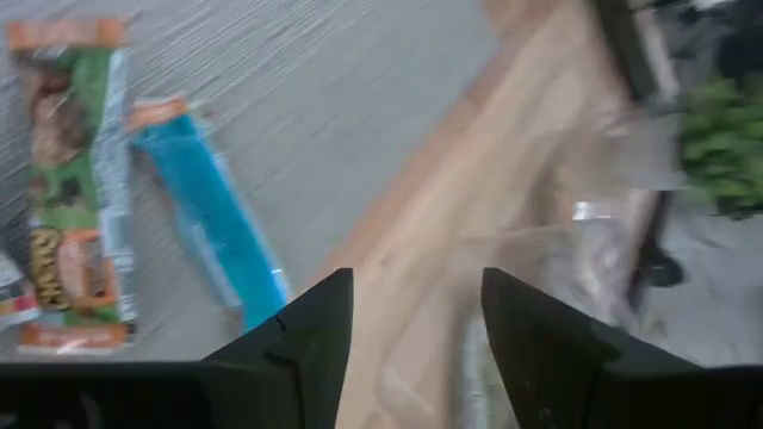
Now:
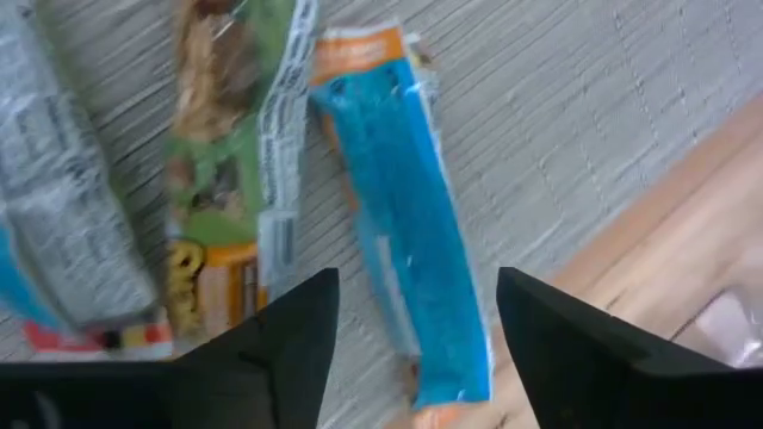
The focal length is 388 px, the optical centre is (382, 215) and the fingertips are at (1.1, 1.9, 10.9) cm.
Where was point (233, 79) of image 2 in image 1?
[71, 130]
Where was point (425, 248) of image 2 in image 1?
[226, 230]
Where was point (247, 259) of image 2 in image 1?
[92, 239]
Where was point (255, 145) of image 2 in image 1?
[90, 169]
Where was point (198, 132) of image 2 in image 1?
[49, 161]
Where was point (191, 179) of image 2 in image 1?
[45, 189]
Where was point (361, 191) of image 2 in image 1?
[175, 196]
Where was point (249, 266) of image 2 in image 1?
[94, 243]
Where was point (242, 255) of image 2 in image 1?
[89, 236]
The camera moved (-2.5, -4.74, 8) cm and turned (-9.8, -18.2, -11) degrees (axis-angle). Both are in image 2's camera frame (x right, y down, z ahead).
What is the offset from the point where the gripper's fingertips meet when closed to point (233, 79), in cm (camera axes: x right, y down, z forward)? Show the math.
Match in image 1: (71, 130)
Lens distortion: small
Corrected for the turn = (71, 130) rotated by (9.8, 18.2, 11) degrees = (249, 36)
Parallax in y = 36 − 79 = -43 px
Pixels from centre = 36 − 215 = -179 px
Depth = (focal length × move down − pixels from centre × move ahead) / parallax = (388 × (-4.74) − (-179) × 8) / (-43) = (-1839.12 − (-1432)) / (-43) = -407.12 / (-43) = 9.5 cm
Right of the camera = (x − centre x) × depth / focal length = (233 − 382) × 9.5 / 388 = -3.6 cm
Down from the camera = (y − centre y) × depth / focal length = (79 − 215) × 9.5 / 388 = -3.3 cm
From the fingertips = (right, down, depth) − fingertips = (-3.6, -3.3, 9.5) − (1.1, 1.9, 10.9) = (-4.7, -5.2, -1.4) cm
Is that point where the fingertips would close? no
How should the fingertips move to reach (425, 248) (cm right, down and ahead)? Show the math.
Match in image 1: (226, 230)
Lens distortion: small
Corrected for the turn = (226, 230) rotated by (9.8, 18.2, 11) degrees = (362, 147)
Parallax in y = 147 − 248 = -101 px
Pixels from centre = 147 − 215 = -68 px
Depth = (focal length × move down − pixels from centre × move ahead) / parallax = (388 × (-4.74) − (-68) × 8) / (-101) = (-1839.12 − (-544)) / (-101) = -1295.12 / (-101) = 12.8 cm
Right of the camera = (x − centre x) × depth / focal length = (425 − 382) × 12.8 / 388 = 1.4 cm
Down from the camera = (y − centre y) × depth / focal length = (248 − 215) × 12.8 / 388 = 1.1 cm
From the fingertips = (right, down, depth) − fingertips = (1.4, 1.1, 12.8) − (1.1, 1.9, 10.9) = (0.3, -0.8, 1.9) cm
Is that point where the fingertips would close? no
